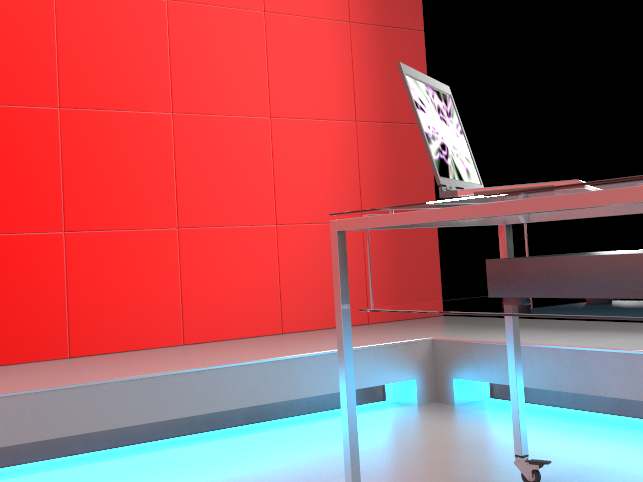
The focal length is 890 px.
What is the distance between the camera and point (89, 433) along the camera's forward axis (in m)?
2.92

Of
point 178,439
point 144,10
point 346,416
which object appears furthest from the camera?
point 144,10

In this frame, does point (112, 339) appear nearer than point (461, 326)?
Yes

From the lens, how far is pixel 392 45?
4535 mm

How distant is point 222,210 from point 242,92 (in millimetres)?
554

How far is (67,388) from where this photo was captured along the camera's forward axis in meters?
2.68

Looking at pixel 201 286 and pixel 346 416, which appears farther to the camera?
pixel 201 286

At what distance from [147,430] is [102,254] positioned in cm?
86

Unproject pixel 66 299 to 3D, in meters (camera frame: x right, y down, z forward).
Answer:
(-1.01, 0.23, 3.50)

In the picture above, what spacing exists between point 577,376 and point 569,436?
0.25 m

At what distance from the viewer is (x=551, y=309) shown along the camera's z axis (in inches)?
62.9

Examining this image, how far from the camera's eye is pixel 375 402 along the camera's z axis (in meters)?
3.59

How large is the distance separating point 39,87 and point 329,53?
1.46m

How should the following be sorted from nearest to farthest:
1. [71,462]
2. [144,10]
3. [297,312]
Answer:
[71,462] < [144,10] < [297,312]

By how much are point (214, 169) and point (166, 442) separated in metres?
1.34

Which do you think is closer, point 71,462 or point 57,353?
point 71,462

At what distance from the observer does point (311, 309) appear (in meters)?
4.17

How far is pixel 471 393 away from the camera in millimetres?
3497

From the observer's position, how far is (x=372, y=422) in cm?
318

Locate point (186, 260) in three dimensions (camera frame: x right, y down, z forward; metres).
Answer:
(-0.58, 0.08, 3.81)

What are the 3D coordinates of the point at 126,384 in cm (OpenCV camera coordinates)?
(-61, 45, 279)

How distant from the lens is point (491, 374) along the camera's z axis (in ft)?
10.8

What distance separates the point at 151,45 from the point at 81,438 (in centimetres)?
171
